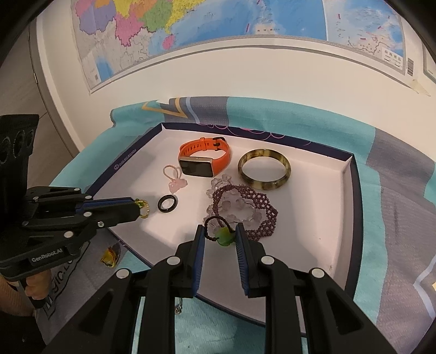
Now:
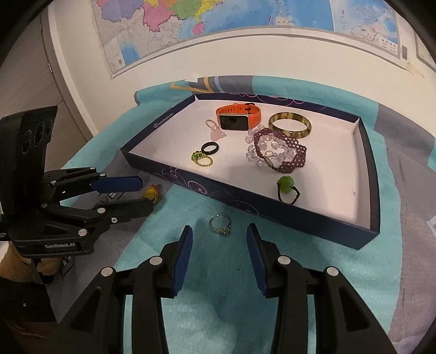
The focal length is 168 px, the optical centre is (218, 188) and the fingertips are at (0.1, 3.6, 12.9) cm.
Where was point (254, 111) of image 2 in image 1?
[224, 147]
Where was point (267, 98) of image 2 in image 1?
[239, 131]
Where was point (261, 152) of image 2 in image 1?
[222, 216]
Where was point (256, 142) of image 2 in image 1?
[217, 201]
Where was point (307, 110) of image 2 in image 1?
[288, 146]
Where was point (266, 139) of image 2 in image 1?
[230, 194]
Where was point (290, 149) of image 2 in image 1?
[258, 211]
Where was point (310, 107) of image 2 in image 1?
[292, 142]
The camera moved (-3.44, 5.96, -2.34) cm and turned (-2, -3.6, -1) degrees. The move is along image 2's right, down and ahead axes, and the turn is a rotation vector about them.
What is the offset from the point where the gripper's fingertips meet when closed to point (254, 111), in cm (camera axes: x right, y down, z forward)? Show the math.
In image 1: (224, 147)
Lens distortion: too large to triangulate
Depth by eye ≈ 24.0 cm
Right of the camera ≈ 5.7 cm
Down from the camera ≈ -12.2 cm
Offset = (right, down, depth) − fingertips = (5.7, -12.2, 24.0) − (0.1, 3.6, 12.9) = (5.6, -15.8, 11.1) cm
Between the fingers? no
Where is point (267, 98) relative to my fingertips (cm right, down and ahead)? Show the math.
In image 1: (239, 131)
Lens distortion: too large to triangulate
Depth by eye ≈ 23.0 cm
Right of the camera ≈ 7.6 cm
Down from the camera ≈ -14.2 cm
Offset = (right, down, depth) − fingertips = (7.6, -14.2, 23.0) − (0.1, 3.6, 12.9) = (7.5, -17.8, 10.1) cm
Between the fingers? no
